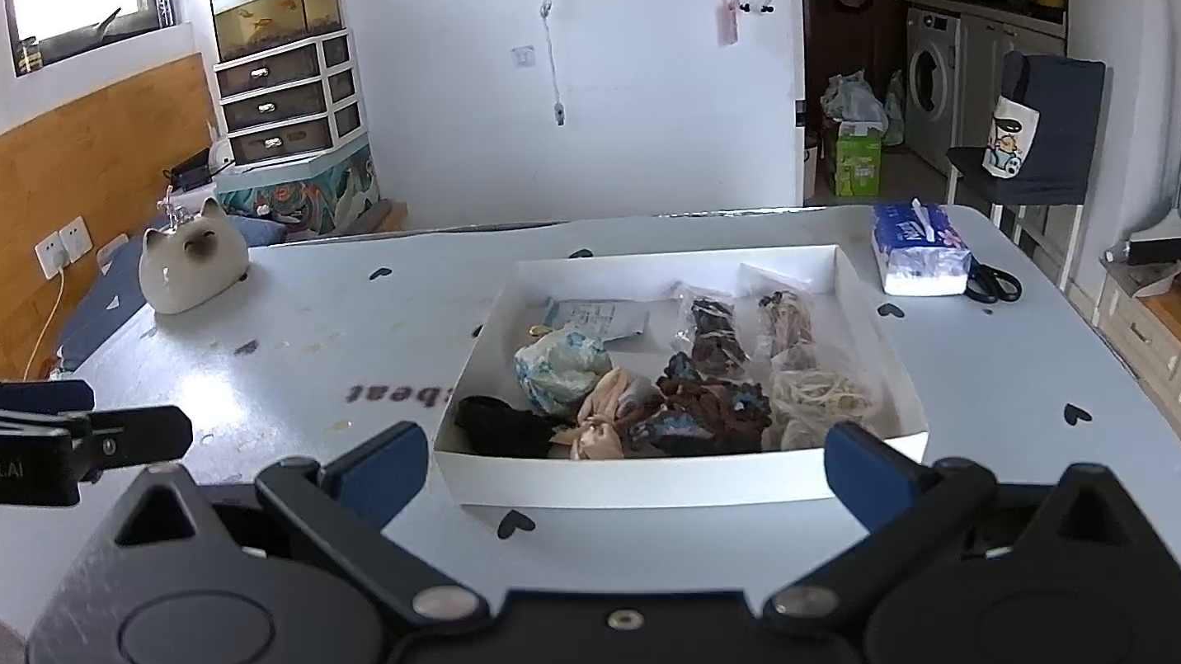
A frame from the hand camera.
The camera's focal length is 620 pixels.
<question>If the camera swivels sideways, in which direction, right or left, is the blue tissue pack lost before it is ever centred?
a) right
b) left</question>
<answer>b</answer>
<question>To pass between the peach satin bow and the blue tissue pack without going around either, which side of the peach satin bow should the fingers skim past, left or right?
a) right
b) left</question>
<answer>a</answer>
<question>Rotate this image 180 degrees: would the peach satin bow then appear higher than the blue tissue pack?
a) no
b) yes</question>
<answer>b</answer>
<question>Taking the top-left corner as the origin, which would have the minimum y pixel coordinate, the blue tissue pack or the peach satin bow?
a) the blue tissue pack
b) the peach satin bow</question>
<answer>a</answer>
